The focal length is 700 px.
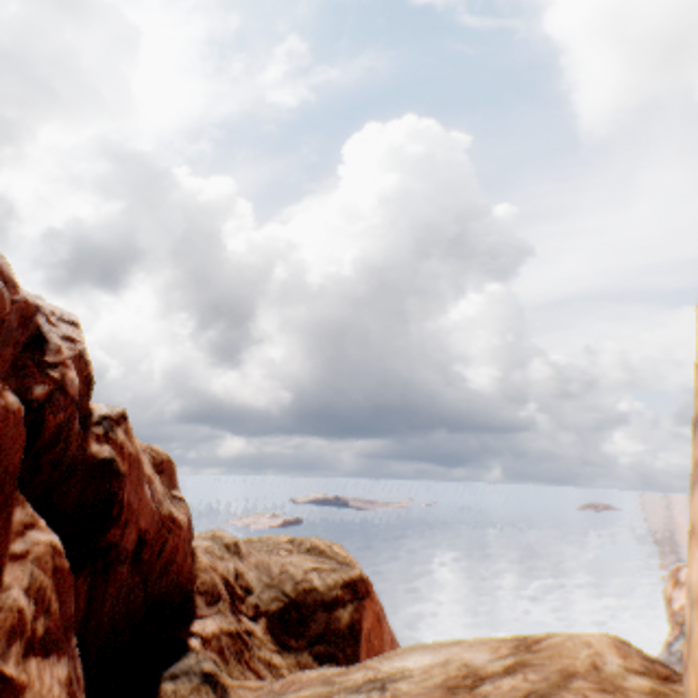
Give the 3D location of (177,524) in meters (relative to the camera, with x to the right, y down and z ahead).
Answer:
(-5.74, 5.51, 22.65)

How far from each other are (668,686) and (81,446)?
1301 cm

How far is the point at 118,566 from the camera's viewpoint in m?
18.6

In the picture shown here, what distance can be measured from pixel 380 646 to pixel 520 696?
15.4 meters

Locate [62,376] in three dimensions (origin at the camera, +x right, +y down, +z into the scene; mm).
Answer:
(-7460, 672, 17059)

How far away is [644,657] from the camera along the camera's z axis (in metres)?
14.2

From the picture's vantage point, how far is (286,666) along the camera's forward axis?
23442 millimetres

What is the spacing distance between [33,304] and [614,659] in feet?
44.8

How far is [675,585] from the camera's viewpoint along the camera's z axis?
47394mm

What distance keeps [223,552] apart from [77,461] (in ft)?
38.0

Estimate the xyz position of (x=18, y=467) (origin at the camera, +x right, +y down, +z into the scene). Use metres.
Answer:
(-6.79, 2.38, 13.56)

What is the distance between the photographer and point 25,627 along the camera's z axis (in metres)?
10.8

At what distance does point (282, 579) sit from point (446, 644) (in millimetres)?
10837

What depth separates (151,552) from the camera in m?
21.1

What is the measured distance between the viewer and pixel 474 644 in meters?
16.3

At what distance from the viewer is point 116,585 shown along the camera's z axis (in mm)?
18484

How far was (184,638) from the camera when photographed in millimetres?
19921
